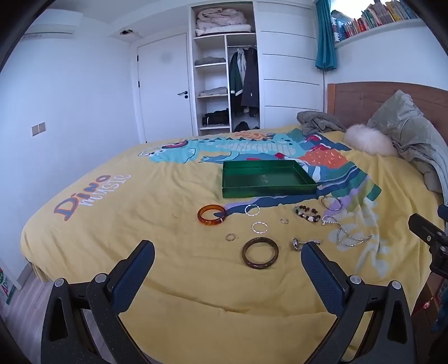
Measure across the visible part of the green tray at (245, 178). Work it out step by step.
True size ≈ 31.3 cm
Edges: (222, 179), (309, 176)
Size in the image = √((309 - 222)² + (179 - 176)²) = 87 px
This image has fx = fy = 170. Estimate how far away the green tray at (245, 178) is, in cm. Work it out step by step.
Depth = focal length · true size / size in the image = 170 · 31.3 / 87 = 61.2 cm
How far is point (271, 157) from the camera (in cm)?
75.9
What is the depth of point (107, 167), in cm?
87.0
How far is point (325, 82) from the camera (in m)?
1.381
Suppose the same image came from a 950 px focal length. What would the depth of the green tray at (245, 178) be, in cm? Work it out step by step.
Depth = focal length · true size / size in the image = 950 · 31.3 / 87 = 341.8 cm
